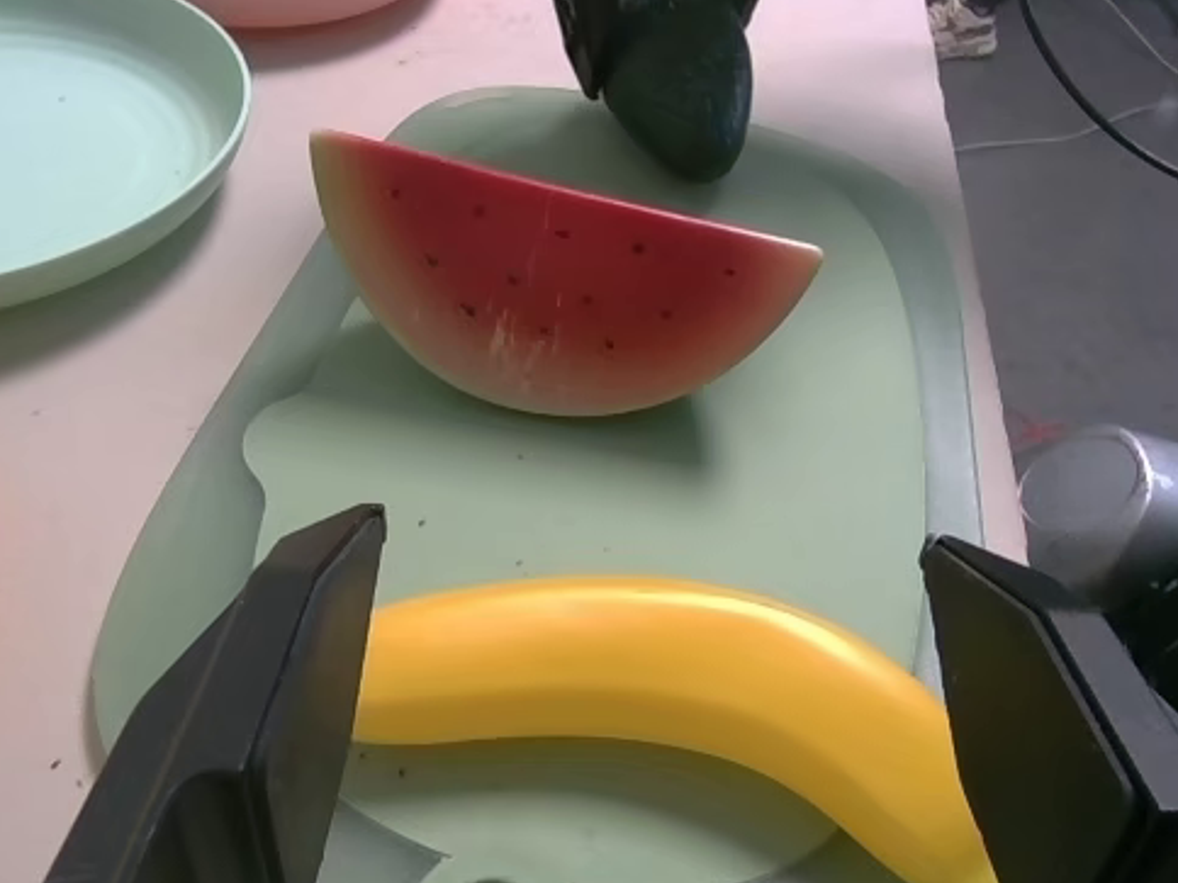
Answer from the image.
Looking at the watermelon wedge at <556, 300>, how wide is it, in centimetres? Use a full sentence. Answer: The watermelon wedge at <556, 300> measures 6.1 centimetres across.
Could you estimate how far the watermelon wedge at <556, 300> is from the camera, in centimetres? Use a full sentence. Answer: The distance between the lens and the watermelon wedge at <556, 300> is 24.7 centimetres.
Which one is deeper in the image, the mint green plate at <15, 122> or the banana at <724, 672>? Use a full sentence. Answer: Of the banana at <724, 672> and the mint green plate at <15, 122>, the more distant from the viewpoint is the mint green plate.
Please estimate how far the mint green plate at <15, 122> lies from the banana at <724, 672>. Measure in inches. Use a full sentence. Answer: Between the mint green plate at <15, 122> and the banana at <724, 672>, the distance is 12.4 inches.
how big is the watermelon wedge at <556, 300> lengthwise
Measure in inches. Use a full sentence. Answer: The length of the watermelon wedge at <556, 300> is about 4.3 inches.
